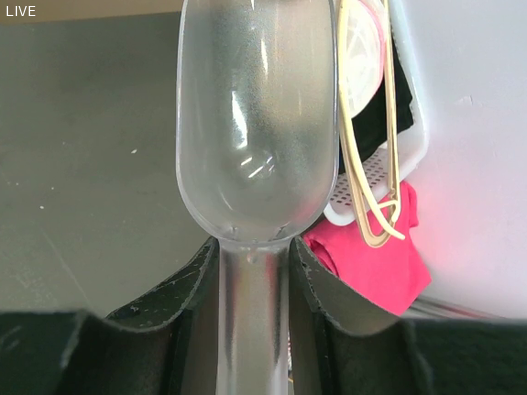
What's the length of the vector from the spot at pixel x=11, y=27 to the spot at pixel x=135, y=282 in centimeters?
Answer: Approximately 27.8 centimeters
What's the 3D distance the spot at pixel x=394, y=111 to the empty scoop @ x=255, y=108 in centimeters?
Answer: Approximately 41.4 centimeters
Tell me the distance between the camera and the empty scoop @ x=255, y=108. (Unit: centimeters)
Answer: Approximately 12.4 centimeters
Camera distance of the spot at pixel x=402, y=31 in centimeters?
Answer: Approximately 51.5 centimeters
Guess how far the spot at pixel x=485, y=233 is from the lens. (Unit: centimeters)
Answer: Approximately 58.5 centimeters
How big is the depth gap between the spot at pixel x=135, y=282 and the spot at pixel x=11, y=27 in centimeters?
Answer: Approximately 8.0 centimeters
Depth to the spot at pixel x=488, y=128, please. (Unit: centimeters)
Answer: Approximately 50.2 centimeters
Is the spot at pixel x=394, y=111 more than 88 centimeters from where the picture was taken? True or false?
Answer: False
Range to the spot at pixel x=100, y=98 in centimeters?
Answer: Approximately 37.4 centimeters
